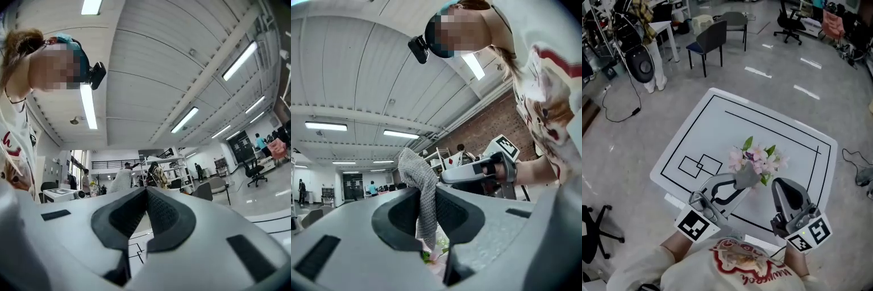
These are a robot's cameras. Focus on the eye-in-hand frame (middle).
Find the real distance, not the image one, between the spot at [396, 66] and the spot at [459, 78]. Report lengths in feet.
~5.3 feet
How far away does the spot at [441, 159] sit from the point where this was shot? Report lengths in feet.
About 9.8 feet from the camera.
closer one? the spot at [426, 144] / the spot at [396, 66]
The spot at [396, 66] is closer.
Quick one: depth of the spot at [392, 107]? Report lengths in feet.
About 7.0 feet.
Tell me how far into the scene the spot at [490, 115] sits, measured from the camera. Report lengths in feet.
The depth is 7.8 feet.
